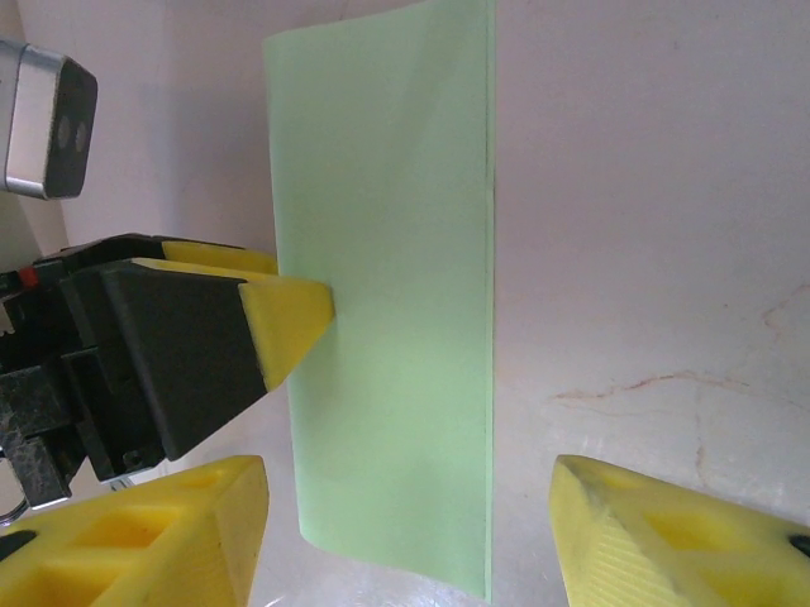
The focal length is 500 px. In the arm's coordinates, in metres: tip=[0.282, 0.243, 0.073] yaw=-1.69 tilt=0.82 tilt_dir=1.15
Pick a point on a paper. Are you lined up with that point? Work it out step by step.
Paper: pixel (386, 316)
Where the gripper would land if it went straight down: (569, 390)
Error right in the image: about -0.074 m
Error up in the image: about 0.006 m
Image right, in the arm's axes = (cos(yaw), sin(yaw)) = (cos(-1.69), sin(-1.69)) = (-0.119, -0.993)
Image up, in the arm's axes = (-sin(yaw), cos(yaw)) = (0.993, -0.119)
Move = error right * image right + error up * image up = -0.074 * (-0.119, -0.993) + 0.006 * (0.993, -0.119) = (0.015, 0.073) m
Target = tip + move = (0.282, 0.243) + (0.015, 0.073) = (0.297, 0.316) m
Length of the move = sqrt(0.015^2 + 0.073^2) = 0.075 m
Lined up (within 0.02 m)? 0.075 >= 0.02, so no
